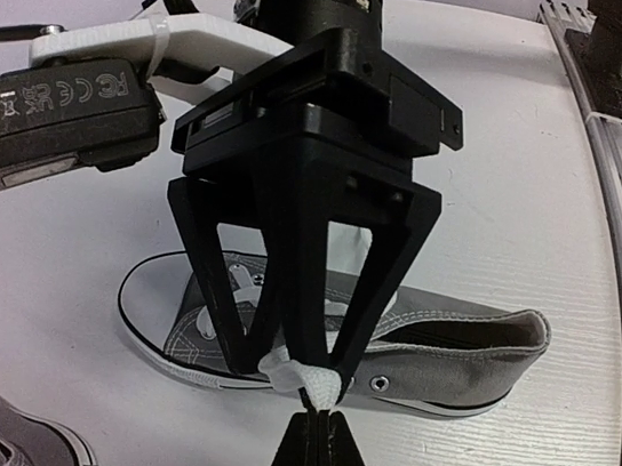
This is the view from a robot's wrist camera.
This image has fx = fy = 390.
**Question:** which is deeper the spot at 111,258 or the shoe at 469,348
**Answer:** the spot at 111,258

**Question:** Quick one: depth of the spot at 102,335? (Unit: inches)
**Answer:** about 10.0 in

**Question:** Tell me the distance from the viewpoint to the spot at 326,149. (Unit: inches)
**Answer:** about 3.6 in

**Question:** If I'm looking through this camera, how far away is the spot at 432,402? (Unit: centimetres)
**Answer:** about 19.4 cm

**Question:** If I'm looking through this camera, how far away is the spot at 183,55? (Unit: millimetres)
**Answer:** about 97 mm

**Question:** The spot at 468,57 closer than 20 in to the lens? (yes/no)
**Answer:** yes

